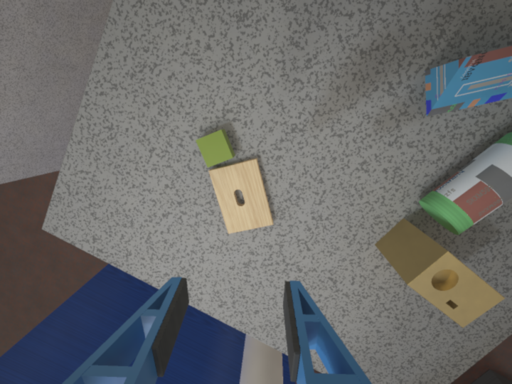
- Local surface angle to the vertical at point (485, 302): 90 deg
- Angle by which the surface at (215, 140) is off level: 0 deg
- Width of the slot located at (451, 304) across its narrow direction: 0.5 centimetres
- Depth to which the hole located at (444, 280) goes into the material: 0.9 centimetres
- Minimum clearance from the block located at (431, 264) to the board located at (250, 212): 12.1 centimetres
